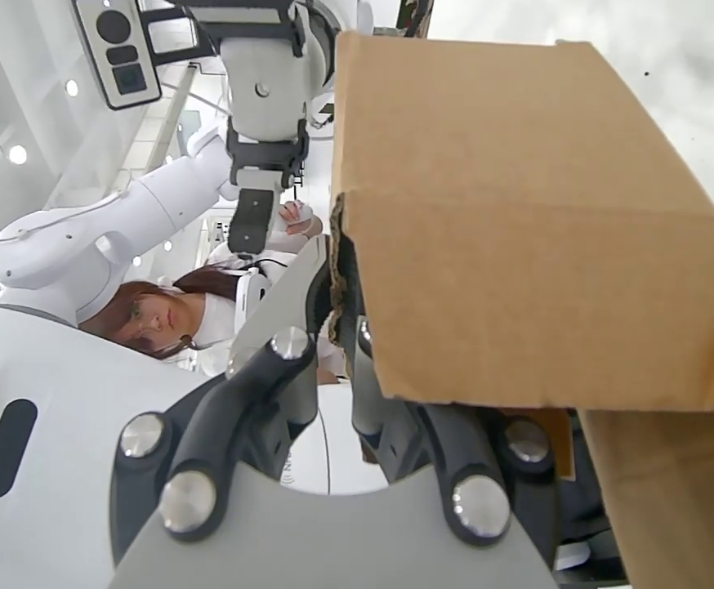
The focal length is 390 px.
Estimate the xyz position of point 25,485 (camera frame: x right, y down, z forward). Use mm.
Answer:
(-243, 141, 286)

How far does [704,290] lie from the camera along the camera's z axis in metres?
0.08

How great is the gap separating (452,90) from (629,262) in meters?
0.06

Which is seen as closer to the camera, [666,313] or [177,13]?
[666,313]

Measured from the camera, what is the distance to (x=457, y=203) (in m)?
0.08

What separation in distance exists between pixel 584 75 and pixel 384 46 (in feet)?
0.20

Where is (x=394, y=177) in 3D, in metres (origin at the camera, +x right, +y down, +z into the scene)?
(0.007, -0.024, 0.079)

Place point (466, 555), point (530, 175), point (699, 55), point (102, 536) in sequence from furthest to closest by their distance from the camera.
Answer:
point (102, 536) → point (699, 55) → point (530, 175) → point (466, 555)

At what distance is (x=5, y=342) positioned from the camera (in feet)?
1.06

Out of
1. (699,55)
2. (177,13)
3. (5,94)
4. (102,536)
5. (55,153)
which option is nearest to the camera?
(699,55)

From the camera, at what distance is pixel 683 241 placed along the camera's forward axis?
7.8cm

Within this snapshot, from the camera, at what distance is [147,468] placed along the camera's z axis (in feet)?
0.22

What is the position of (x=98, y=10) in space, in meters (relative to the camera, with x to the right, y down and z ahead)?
(-0.142, -0.153, 0.182)

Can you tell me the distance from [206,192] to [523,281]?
1.631 ft

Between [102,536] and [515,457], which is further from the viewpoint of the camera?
[102,536]

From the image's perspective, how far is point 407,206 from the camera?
0.08 meters

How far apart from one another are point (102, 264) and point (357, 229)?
519mm

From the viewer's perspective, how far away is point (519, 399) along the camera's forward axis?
0.07m

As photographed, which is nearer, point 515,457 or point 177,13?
point 515,457

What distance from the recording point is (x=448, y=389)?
7.4cm

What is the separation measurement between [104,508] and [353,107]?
362mm

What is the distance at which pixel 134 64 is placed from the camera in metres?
0.21

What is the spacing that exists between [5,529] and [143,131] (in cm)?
682.7
